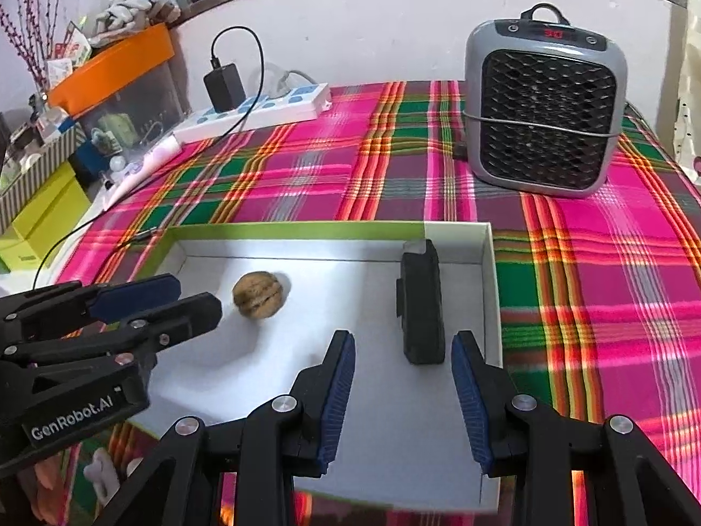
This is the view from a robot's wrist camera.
<question>Suppose the black block at [423, 311] leans over sideways onto the heater. Which side of the black block at [423, 311] should be propped, right or left, camera's view?</question>
<answer>Right</answer>
<question>If I want a cropped picture showing the heater without the black block at [423, 311], should I cut from the right or left side?</question>
<answer>Left</answer>
